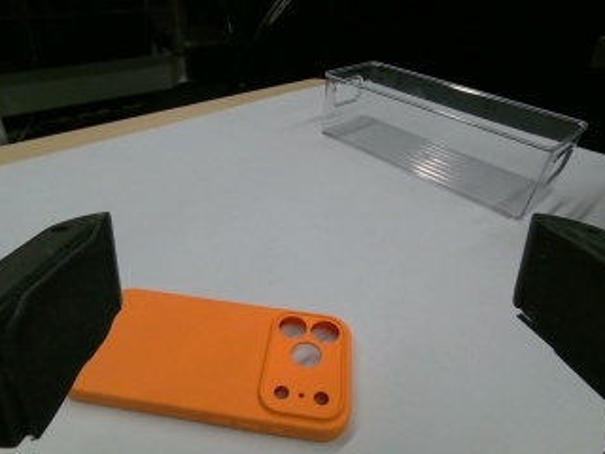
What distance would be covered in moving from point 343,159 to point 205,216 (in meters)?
0.18

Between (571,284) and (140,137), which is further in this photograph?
(140,137)

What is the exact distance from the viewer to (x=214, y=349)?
228 millimetres

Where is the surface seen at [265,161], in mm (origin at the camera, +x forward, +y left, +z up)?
(446, 40, 71)

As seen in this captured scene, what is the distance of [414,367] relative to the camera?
24.3 cm

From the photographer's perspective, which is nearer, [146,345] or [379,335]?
[146,345]

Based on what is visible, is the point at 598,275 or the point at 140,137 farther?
the point at 140,137

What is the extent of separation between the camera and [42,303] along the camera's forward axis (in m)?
0.06

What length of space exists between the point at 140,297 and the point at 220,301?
0.162ft

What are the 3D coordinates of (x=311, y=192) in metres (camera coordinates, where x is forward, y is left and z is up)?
(0.400, -0.008, 0.034)

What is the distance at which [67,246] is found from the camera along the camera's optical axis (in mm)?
73

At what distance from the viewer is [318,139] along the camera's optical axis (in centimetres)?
50.6

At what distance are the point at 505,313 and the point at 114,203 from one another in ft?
1.07

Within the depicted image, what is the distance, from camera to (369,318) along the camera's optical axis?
0.27 m

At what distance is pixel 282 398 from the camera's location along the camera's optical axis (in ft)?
0.69

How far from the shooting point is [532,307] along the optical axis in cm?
9.0

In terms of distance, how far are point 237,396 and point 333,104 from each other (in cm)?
37.1
